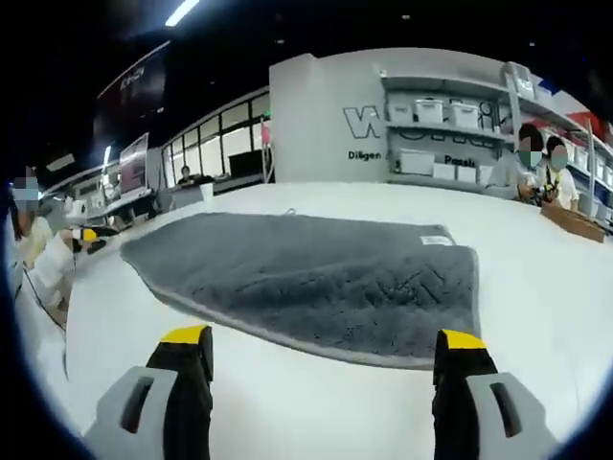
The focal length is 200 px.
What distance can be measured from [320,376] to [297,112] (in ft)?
10.323

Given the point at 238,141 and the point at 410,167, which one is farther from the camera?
the point at 238,141

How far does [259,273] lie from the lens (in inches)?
9.09

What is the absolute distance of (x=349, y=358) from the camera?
4.94 inches

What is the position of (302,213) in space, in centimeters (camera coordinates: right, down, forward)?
(-4.0, -6.9, 51.7)

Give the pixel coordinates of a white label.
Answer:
(436, 240)

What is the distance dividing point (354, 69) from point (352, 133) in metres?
1.013

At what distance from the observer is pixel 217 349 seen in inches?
5.34

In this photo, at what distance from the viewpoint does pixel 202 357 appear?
0.070 m

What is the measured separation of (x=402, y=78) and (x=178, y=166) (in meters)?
6.546

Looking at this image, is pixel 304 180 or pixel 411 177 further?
pixel 304 180

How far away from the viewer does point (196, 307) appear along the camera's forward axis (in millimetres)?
171

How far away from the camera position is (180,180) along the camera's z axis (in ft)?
10.257

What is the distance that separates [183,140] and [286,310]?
680.0 centimetres

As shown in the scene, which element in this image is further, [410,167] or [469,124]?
[410,167]

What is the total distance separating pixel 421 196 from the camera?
2.157 ft

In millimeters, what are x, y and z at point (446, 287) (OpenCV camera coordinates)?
(116, 43, 153)

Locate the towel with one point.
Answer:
(315, 278)

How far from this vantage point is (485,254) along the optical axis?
9.47 inches
